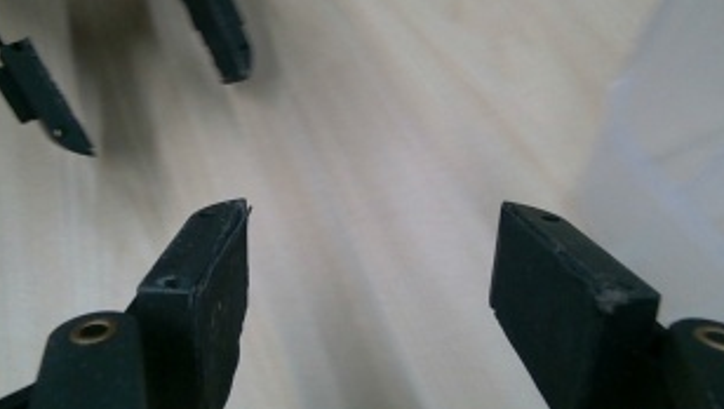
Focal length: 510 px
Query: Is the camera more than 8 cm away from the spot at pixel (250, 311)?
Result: yes
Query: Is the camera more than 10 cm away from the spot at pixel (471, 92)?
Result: yes
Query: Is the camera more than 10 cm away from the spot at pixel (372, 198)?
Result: yes
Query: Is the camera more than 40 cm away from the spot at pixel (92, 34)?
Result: no
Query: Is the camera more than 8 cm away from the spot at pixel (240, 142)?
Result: yes
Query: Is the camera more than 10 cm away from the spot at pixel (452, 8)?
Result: yes
